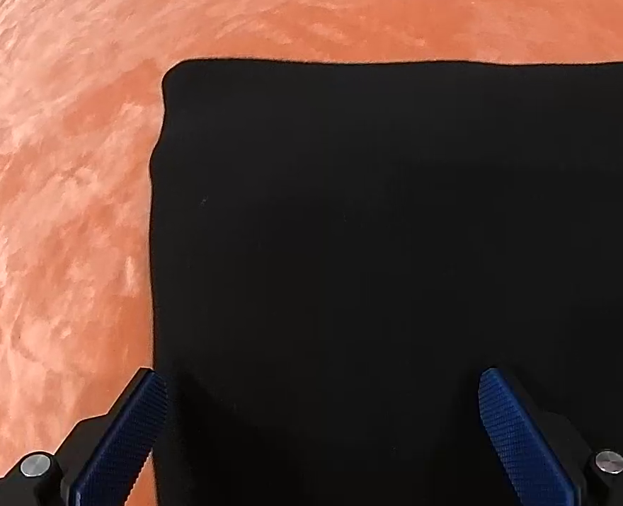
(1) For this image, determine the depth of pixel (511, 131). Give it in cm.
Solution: Approximately 16.9 cm.
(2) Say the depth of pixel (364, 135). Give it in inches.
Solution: 7.2 in from the camera.
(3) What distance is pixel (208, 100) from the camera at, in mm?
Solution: Its depth is about 216 mm.
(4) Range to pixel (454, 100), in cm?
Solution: 18.2 cm.
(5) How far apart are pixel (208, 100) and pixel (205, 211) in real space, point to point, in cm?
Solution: Roughly 6.7 cm.
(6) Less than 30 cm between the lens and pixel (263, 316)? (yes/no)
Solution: Yes.
